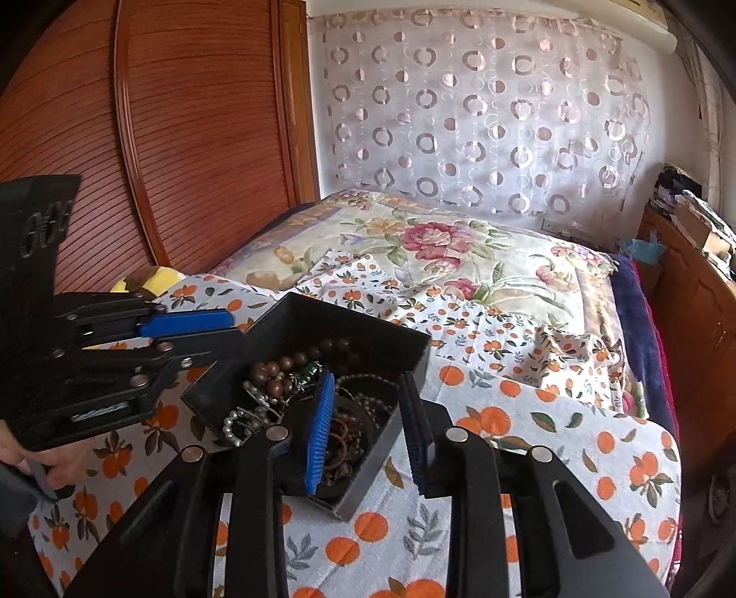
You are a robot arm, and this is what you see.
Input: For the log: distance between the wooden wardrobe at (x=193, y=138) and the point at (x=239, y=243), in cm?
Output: 47.4 cm
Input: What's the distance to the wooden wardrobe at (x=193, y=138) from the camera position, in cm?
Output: 68.8 cm
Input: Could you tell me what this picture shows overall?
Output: It shows a bedroom seen from a gripper's camera, with black gripper jaws around an open dark box of beaded jewellery on a bed with patterned covers.
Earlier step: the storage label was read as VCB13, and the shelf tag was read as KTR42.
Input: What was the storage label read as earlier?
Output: VCB13
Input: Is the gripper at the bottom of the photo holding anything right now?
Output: No, its jaws are open with nothing clearly gripped between them, though one jaw overlaps the box in view.
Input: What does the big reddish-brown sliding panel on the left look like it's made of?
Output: It looks like it's made of wood.
